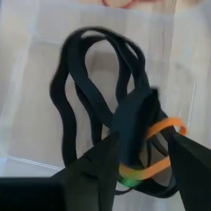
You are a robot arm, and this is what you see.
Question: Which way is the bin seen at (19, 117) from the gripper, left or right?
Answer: left

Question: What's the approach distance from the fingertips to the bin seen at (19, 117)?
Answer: 67 millimeters

